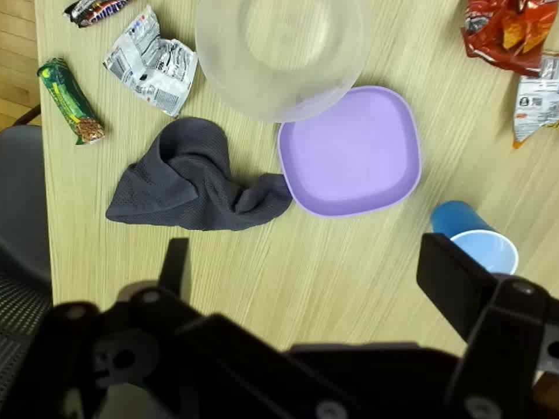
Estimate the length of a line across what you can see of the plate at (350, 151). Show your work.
Physical size ≈ 18.6 cm
Opposite edges: (285, 176), (417, 132)
Size in the image = √((417 − 285)² + (176 − 132)²) = 139 px
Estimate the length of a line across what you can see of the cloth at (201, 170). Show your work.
Physical size ≈ 17.6 cm
Opposite edges: (196, 230), (207, 120)
Size in the image = √((207 − 196)² + (230 − 120)²) = 111 px
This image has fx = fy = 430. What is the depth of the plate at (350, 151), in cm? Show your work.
Distance = focal length × physical size ÷ size in the image = 430 × 18.6 ÷ 139 = 57.5 cm
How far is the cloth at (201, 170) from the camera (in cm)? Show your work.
Distance = focal length × physical size ÷ size in the image = 430 × 17.6 ÷ 111 = 68.2 cm
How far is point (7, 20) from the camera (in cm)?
134.4
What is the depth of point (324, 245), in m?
0.702
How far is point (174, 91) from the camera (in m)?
0.611
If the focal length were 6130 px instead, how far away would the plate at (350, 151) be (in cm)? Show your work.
Distance = focal length × physical size ÷ size in the image = 6130 × 18.6 ÷ 139 = 820.3 cm
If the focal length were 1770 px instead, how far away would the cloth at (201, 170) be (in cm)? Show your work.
Distance = focal length × physical size ÷ size in the image = 1770 × 17.6 ÷ 111 = 280.6 cm
